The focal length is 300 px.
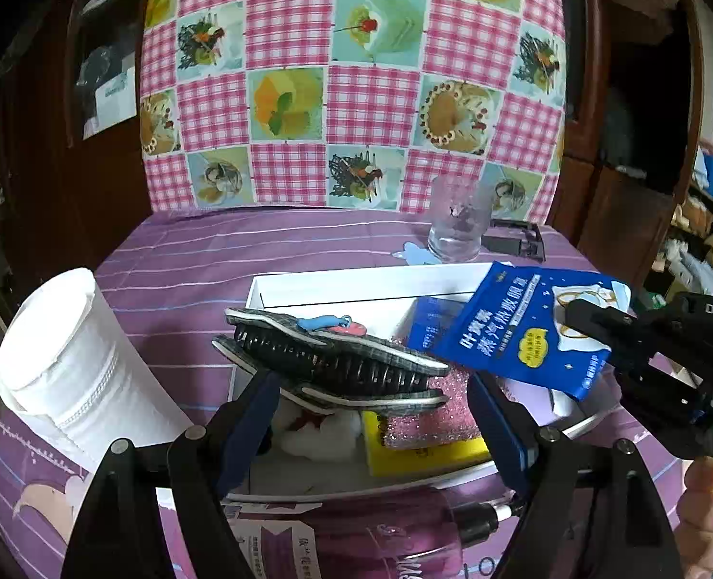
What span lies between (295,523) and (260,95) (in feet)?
1.561

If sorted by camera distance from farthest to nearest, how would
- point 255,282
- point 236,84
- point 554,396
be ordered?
point 236,84 > point 255,282 > point 554,396

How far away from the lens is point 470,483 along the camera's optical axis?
0.494ft

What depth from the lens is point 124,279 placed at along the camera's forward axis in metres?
0.339

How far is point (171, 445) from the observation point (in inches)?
2.43

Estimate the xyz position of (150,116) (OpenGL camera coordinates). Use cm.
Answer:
(-36.0, 29.9, -34.8)

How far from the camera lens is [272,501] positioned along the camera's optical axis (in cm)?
11.6

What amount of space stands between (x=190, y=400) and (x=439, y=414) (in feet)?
0.628

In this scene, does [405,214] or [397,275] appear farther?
[405,214]

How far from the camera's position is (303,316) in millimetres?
281

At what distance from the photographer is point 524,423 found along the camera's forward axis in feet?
0.236

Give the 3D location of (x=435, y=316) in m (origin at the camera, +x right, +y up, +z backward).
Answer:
(0.065, -0.022, -0.236)

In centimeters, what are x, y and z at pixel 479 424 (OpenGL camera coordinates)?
(4.5, -5.0, -9.3)

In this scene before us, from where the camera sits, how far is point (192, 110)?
0.353 m

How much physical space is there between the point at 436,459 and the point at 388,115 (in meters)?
0.410

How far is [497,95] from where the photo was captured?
0.319 m

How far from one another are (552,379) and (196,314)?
0.317 m

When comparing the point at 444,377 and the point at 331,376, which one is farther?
the point at 444,377

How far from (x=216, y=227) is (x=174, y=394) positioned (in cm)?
31.5

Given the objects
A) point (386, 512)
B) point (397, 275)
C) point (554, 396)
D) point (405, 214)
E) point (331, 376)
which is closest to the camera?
point (386, 512)

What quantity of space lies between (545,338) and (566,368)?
0.080ft

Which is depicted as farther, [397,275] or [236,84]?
[236,84]

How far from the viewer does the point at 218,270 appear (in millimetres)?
350
